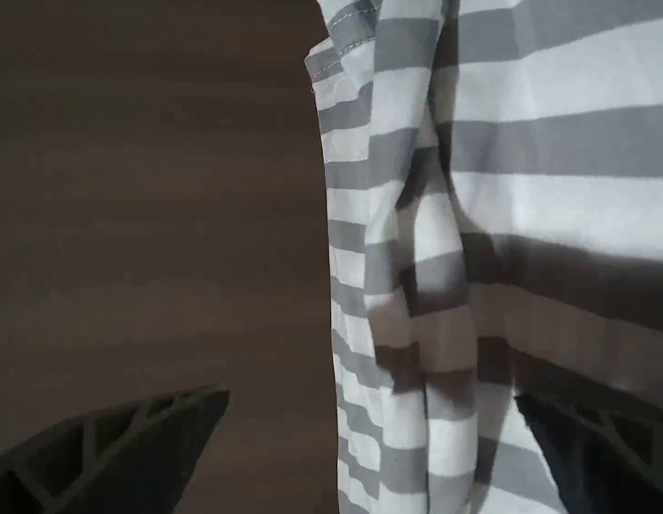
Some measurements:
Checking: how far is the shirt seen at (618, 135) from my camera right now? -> roughly 0.087 m
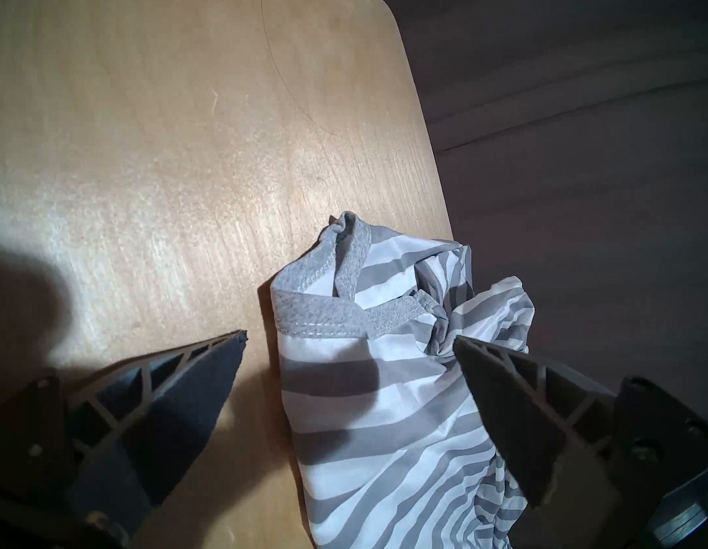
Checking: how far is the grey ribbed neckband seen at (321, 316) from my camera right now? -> roughly 0.124 m
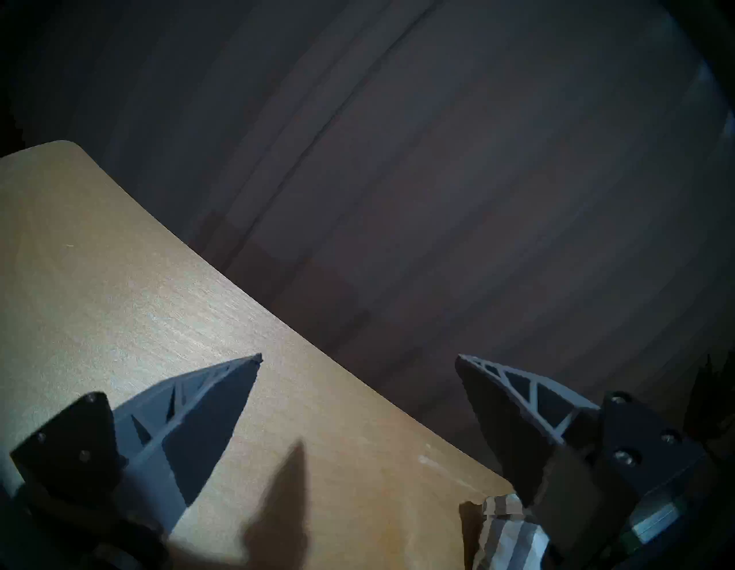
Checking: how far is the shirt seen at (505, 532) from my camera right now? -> roughly 0.217 m
